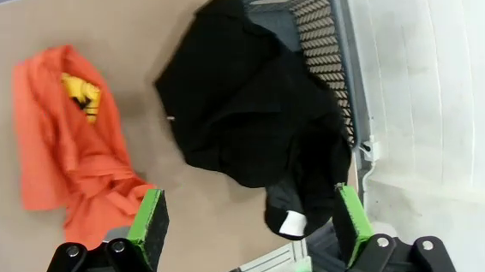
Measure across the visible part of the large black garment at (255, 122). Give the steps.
Physical size ≈ 21.3 cm
Endpoints: (211, 169), (306, 69)
Size in pixels = √((306 − 211)² + (169 − 69)²) = 138 px
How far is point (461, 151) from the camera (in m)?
1.302
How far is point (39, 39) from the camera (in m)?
0.421
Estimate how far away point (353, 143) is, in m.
0.564
